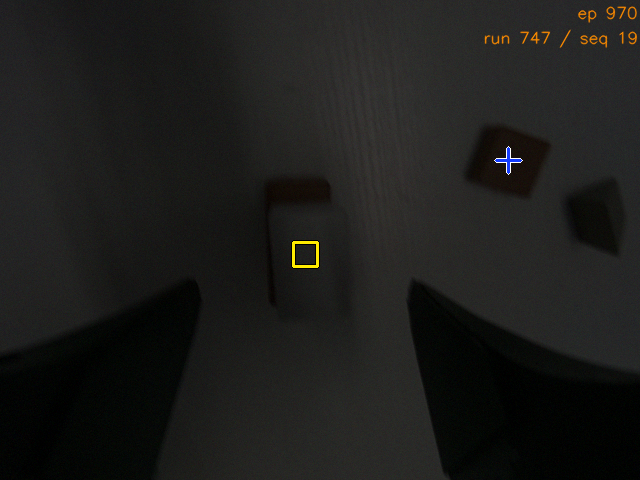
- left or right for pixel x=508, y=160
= right
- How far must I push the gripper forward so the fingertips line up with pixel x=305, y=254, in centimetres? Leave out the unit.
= 1.3
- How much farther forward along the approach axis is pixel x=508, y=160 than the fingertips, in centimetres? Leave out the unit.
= 7.5
